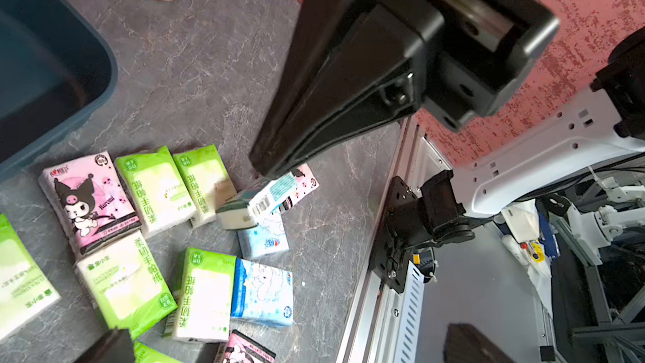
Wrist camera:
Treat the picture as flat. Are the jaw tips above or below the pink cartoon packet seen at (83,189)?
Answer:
In the picture, the jaw tips are below the pink cartoon packet seen at (83,189).
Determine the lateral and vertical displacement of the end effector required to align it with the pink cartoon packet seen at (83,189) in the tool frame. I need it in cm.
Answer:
The gripper should go 17.3 centimetres left and 6.8 centimetres down.
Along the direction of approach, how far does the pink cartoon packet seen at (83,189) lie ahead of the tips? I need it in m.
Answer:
I'd say 0.179 metres.
